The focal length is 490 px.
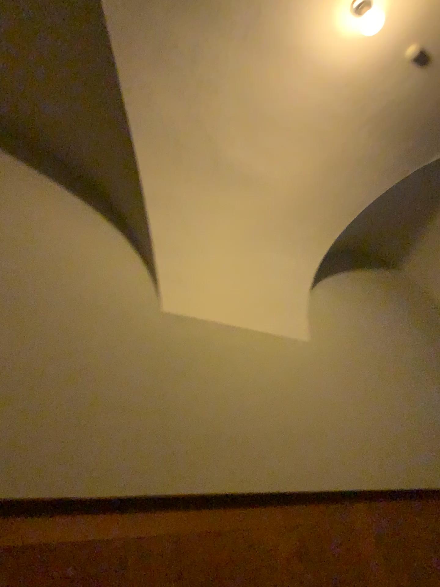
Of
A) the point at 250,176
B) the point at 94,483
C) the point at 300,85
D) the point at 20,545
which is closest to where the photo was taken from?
the point at 20,545

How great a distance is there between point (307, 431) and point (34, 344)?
1.83 meters

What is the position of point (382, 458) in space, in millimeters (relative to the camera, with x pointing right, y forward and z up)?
(1186, 3555, -1237)

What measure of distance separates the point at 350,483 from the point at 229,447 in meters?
0.99

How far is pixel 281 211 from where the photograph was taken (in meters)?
3.81

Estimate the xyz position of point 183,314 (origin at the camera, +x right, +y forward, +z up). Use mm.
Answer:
(-231, 3193, -173)

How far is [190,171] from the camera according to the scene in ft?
11.0

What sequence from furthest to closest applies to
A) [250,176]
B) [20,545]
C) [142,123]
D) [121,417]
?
[250,176]
[142,123]
[121,417]
[20,545]

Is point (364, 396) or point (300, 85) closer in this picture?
point (300, 85)

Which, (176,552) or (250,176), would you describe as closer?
(176,552)

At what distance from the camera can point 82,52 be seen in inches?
113

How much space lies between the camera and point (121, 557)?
2.14 metres

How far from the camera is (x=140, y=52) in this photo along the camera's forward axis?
114 inches

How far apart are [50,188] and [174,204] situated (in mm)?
801

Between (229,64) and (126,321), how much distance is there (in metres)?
1.74

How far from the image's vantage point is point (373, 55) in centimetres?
332

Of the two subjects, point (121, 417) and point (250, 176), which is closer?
point (121, 417)

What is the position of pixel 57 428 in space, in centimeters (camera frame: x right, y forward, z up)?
(-76, 231, -66)

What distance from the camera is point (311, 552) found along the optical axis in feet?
8.92

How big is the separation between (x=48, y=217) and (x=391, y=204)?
10.1 feet

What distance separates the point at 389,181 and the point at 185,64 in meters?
2.07

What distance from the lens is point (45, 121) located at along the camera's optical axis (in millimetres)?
3145

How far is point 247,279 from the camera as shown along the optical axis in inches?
143
